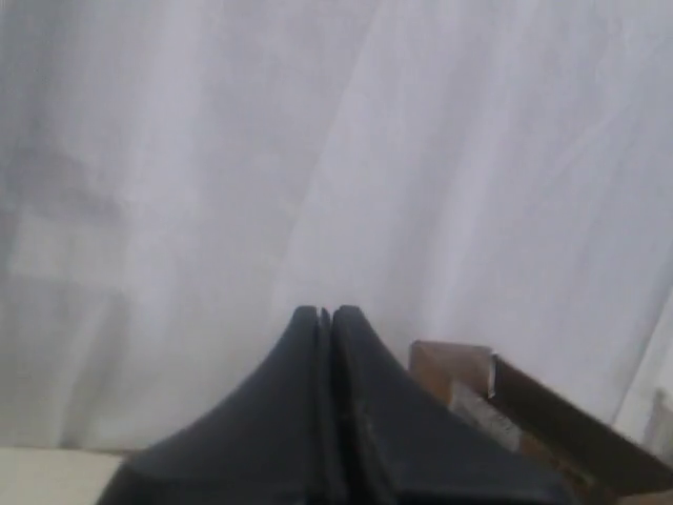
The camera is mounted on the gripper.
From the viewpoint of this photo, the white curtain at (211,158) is 0.61 metres away.
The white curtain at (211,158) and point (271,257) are 0.15 metres apart.
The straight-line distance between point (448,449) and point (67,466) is 0.67 metres.
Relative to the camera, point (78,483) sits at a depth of 0.58 metres.
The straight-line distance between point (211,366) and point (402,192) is 0.34 metres.
